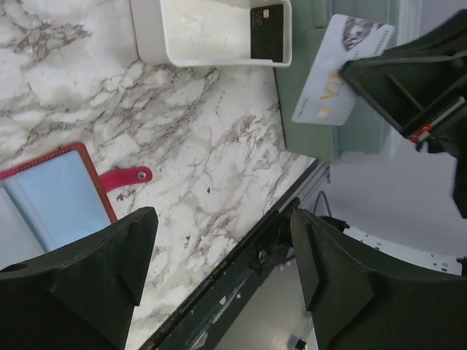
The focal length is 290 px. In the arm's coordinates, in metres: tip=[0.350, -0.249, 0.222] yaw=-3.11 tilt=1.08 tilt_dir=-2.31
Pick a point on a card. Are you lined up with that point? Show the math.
Card: at (326, 102)
Going straight down, the gripper lands at: (63, 175)
Gap right in the picture ≈ 0.133 m
Gap up in the picture ≈ 0.065 m
Picture right, in the arm's axes = (cos(yaw), sin(yaw)) = (cos(-3.11), sin(-3.11)) = (-1.000, -0.032)
Picture up, in the arm's axes = (-sin(yaw), cos(yaw)) = (0.032, -1.000)
Move = gap right * picture right + gap up * picture up = 0.133 * (-1.000, -0.032) + 0.065 * (0.032, -1.000) = (-0.131, -0.069) m
Target = tip + move = (0.350, -0.249) + (-0.131, -0.069) = (0.219, -0.318) m
Distance to move = sqrt((-0.131)^2 + (-0.069)^2) = 0.148 m
Lined up (within 0.02 m)? 0.148 >= 0.02, so no
